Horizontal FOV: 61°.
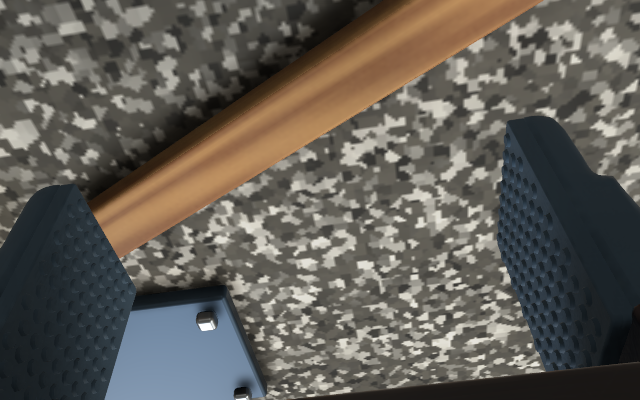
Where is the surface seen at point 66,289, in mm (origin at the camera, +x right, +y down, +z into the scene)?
(-52, 18, 112)

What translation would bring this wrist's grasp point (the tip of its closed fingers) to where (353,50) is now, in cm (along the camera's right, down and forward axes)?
(1.4, -4.5, 2.0)

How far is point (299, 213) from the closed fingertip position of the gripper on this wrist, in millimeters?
73

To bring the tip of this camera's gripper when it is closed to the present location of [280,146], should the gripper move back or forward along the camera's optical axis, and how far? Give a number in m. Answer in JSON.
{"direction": "forward", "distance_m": 0.040}

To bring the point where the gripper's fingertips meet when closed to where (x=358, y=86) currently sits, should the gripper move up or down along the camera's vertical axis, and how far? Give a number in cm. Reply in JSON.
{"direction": "up", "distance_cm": 3.6}

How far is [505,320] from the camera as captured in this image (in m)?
0.251

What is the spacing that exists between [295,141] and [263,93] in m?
0.018

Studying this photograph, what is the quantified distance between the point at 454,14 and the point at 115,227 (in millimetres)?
131

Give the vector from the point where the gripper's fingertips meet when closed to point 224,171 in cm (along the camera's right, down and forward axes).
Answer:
(-2.6, -1.3, 4.6)

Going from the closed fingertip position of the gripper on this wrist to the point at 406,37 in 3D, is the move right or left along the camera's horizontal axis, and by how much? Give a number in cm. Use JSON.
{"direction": "right", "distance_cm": 2.9}

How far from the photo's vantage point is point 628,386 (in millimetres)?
61

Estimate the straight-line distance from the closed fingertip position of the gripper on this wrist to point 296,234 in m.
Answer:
0.081

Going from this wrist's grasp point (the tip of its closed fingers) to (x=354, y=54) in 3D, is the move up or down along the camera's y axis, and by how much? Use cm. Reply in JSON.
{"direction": "up", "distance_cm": 4.4}

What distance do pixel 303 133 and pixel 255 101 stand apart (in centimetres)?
1.8

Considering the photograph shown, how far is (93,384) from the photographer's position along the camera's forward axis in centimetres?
11.8

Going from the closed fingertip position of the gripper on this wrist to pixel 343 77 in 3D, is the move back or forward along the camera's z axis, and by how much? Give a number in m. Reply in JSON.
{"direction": "forward", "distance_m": 0.025}

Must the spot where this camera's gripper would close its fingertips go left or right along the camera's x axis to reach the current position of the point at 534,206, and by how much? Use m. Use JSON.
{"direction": "right", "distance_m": 0.046}

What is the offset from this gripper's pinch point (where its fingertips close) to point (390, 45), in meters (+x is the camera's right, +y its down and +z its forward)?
(0.024, -0.046, 0.019)

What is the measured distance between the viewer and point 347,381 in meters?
0.281

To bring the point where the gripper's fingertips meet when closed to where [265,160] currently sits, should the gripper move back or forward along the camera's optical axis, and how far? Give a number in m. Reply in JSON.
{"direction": "forward", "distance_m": 0.043}
